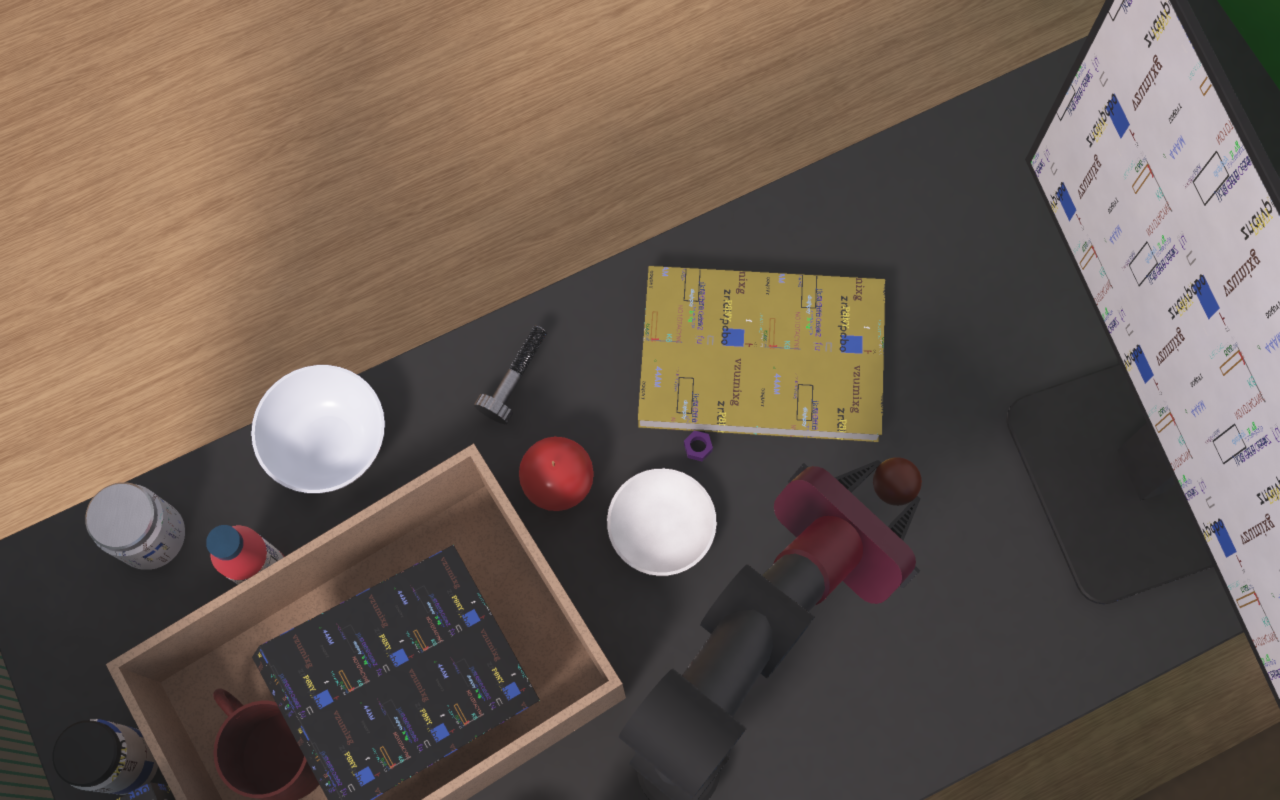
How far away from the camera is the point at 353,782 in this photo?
1.294 metres

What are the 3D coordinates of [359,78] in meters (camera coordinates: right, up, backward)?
(-0.481, 0.551, -2.604)

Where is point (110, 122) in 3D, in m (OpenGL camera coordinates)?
(-0.902, 0.473, -2.588)

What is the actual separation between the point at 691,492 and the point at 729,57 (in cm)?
130.2

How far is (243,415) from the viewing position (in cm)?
243.0

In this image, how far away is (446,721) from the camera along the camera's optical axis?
133.7 centimetres

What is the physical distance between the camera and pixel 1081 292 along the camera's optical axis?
1.566 meters

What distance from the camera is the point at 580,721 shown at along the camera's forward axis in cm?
140.6

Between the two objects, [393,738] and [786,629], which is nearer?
[786,629]

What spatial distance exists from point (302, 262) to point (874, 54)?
3.379 ft

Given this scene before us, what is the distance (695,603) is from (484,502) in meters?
0.232

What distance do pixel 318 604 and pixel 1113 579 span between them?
0.772 metres

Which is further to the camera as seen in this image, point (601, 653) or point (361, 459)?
point (361, 459)

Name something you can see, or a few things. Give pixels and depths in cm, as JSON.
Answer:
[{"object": "jar", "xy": [135, 525], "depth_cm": 141.5}, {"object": "bottle", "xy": [240, 552], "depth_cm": 136.5}]

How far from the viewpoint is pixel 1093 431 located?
59.54 inches

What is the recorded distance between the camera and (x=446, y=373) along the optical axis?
155.3 cm

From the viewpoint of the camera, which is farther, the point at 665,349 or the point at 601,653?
the point at 665,349

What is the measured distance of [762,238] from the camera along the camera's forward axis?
1.590 meters
